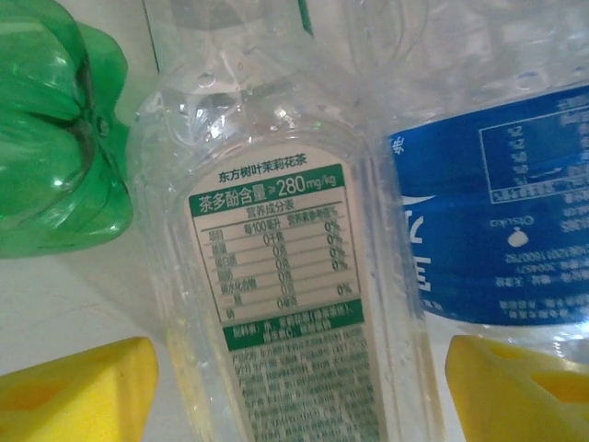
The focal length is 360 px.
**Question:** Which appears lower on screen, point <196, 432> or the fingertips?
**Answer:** point <196, 432>

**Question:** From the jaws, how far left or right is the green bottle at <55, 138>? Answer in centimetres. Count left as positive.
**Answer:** 4.9

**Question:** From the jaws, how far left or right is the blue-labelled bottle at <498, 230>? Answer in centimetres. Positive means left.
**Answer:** -4.0

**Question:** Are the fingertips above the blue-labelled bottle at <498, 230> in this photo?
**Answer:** no

